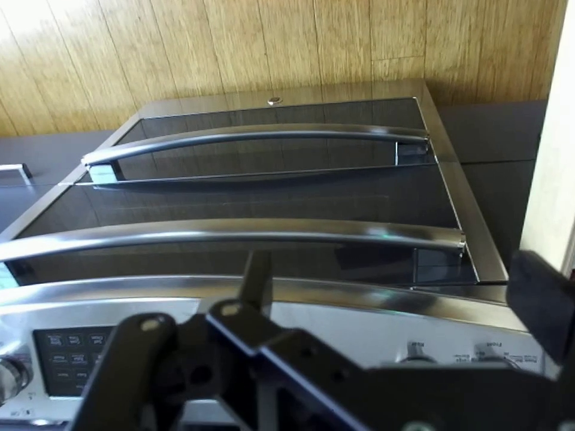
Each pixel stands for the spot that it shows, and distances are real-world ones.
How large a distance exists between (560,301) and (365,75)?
1.08m

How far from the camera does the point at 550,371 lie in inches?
15.61

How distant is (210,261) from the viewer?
1.875ft

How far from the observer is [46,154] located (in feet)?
3.69

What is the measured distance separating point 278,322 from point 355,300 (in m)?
0.08

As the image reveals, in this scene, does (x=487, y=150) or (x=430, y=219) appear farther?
(x=487, y=150)

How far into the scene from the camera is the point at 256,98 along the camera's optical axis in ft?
3.70

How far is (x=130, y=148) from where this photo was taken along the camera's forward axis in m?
0.82

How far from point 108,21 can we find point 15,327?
0.93 metres

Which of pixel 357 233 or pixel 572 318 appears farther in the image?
pixel 357 233

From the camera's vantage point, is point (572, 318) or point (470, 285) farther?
point (470, 285)

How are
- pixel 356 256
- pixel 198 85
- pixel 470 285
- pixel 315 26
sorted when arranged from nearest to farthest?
1. pixel 470 285
2. pixel 356 256
3. pixel 315 26
4. pixel 198 85

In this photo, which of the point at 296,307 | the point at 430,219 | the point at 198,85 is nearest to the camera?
the point at 296,307

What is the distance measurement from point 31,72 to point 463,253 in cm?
124.9

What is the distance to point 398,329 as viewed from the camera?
1.341ft

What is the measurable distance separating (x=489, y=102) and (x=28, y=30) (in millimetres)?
1220

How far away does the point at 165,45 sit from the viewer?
1159mm

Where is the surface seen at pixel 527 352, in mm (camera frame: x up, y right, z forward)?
(-126, 220, 394)

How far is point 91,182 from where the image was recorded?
842 millimetres

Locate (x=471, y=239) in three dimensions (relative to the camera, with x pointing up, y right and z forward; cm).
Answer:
(-3.0, 23.1, 54.2)

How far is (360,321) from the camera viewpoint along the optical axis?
1.354ft

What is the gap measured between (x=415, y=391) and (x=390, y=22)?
111.7 cm

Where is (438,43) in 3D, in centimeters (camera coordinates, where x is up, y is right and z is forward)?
(42.1, 36.9, 106.4)
